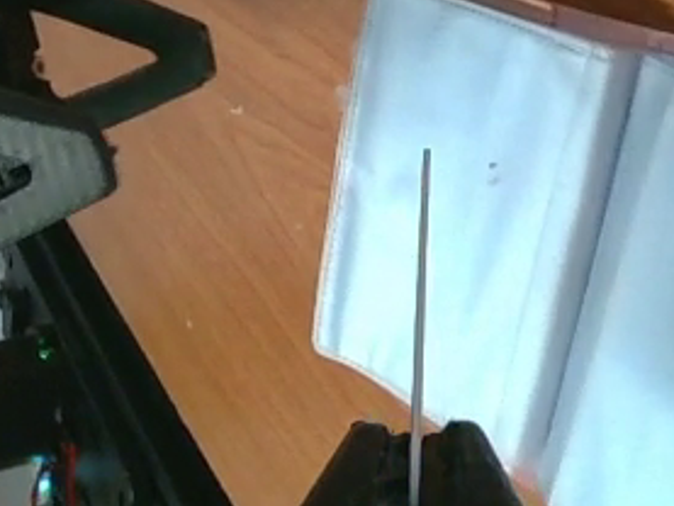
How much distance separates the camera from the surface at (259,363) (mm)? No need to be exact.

328 millimetres

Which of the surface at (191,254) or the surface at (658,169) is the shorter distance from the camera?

The surface at (658,169)

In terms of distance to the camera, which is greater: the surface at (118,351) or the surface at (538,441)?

The surface at (118,351)

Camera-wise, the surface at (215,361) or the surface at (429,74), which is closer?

The surface at (429,74)

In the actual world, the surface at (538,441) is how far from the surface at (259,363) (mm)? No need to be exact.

142 millimetres

